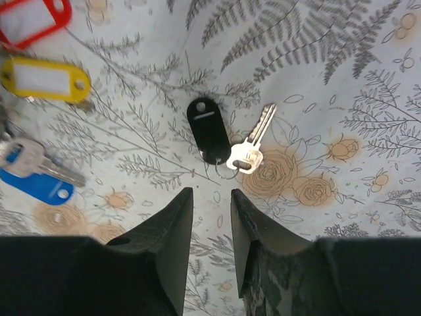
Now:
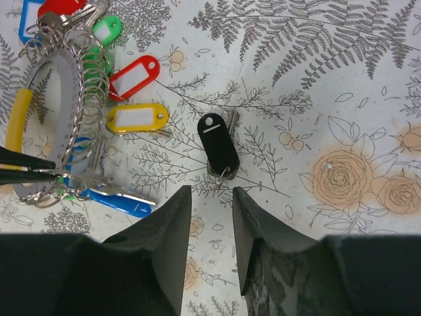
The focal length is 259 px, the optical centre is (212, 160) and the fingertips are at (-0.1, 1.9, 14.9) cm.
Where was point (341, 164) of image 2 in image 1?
[272, 162]
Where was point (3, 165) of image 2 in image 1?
out of view
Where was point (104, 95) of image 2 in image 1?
out of view
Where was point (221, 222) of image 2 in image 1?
[151, 200]
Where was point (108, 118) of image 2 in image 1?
[2, 72]
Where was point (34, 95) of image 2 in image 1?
out of view
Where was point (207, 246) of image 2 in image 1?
[136, 217]
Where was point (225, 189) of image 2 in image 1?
[157, 171]
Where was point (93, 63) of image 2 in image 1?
out of view
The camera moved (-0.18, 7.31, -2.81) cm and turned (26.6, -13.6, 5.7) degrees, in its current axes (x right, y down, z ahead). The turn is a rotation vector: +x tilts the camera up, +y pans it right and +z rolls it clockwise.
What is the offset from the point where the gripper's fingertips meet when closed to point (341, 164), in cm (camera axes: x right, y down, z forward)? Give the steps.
In image 1: (272, 162)
Lens distortion: small
Without the rotation = (272, 162) rotated by (-26.6, 13.6, -5.7) degrees = (362, 288)
Disparity in y = 288 - 164 = 124 px
Pixels from centre = 288 - 160 = 128 px
Depth = (focal length * move down - pixels from centre * move ahead) / disparity = (259 * 7.31 - 128 * (-2.81)) / 124 = (1893.29 - (-359.68)) / 124 = 2252.97 / 124 = 18.2 cm
Right of the camera = (x - centre x) * depth / focal length = (341 - 212) * 18.2 / 259 = 9.1 cm
Down from the camera = (y - centre y) * depth / focal length = (164 - 160) * 18.2 / 259 = 0.3 cm
Offset = (right, down, depth) - fingertips = (9.1, 0.3, 18.2) - (-0.1, 1.9, 14.9) = (9.2, -1.6, 3.3) cm
Between the fingers? no
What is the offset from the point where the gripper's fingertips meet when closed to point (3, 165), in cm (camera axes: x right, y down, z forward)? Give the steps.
In image 1: out of view, so can't triangulate
Estimated depth: about 15.9 cm
Right of the camera: about -13.1 cm
Down from the camera: about 0.3 cm
Offset = (right, down, depth) - fingertips = (-13.1, 0.3, 15.9) - (-0.1, 1.9, 14.9) = (-13.0, -1.6, 1.0) cm
Between the fingers? no
